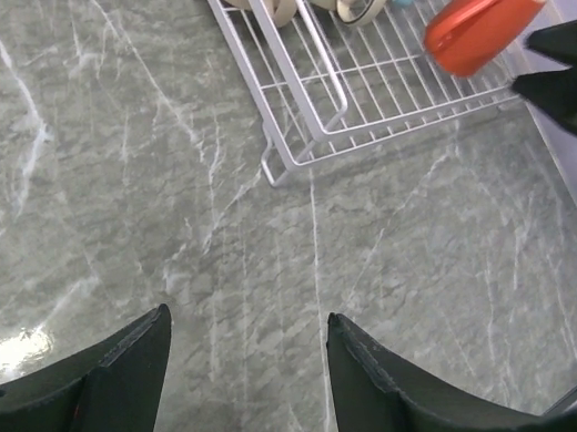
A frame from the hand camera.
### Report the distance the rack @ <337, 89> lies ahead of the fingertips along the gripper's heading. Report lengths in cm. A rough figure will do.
Approx. 23cm.

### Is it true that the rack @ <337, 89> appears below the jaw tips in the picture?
No.

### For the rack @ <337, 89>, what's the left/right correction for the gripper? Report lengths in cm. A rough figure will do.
6cm to the right, approximately.

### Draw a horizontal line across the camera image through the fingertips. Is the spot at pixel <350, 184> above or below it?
In the camera image, the spot at pixel <350, 184> is above the fingertips.

